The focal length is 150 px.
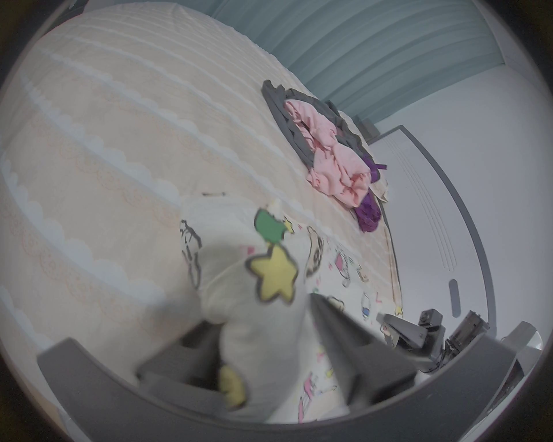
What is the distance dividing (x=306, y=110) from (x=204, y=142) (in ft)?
0.852

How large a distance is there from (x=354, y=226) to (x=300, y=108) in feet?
1.057

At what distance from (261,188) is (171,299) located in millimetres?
146

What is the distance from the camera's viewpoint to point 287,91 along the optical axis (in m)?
0.339

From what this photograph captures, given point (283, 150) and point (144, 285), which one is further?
point (283, 150)

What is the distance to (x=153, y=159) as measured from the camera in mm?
103

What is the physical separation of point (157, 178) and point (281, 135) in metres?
0.238

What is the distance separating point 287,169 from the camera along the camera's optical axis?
0.235 m

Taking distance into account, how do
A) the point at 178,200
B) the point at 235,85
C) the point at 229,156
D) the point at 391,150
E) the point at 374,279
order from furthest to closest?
the point at 391,150 → the point at 374,279 → the point at 235,85 → the point at 229,156 → the point at 178,200

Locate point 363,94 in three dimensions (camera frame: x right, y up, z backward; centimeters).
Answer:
(82.4, 118.1, -99.8)

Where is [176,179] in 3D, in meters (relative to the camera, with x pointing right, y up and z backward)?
(-0.087, 0.036, -0.114)

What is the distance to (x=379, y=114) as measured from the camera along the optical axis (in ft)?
3.658

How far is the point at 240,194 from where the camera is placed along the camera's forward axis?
15.7cm

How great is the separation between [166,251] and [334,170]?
290mm

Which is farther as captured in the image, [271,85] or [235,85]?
[271,85]

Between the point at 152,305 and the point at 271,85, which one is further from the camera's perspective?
the point at 271,85

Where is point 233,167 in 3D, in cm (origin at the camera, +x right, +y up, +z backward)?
(-4.8, 6.2, -16.2)

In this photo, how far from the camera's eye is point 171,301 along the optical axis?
0.082 m

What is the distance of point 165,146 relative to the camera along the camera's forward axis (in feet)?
0.369

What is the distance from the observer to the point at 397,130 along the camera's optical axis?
0.892 m

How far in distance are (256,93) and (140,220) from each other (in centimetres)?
34.2

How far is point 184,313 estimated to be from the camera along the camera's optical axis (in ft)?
0.280

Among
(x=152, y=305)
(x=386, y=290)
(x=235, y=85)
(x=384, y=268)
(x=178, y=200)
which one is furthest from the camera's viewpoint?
(x=384, y=268)
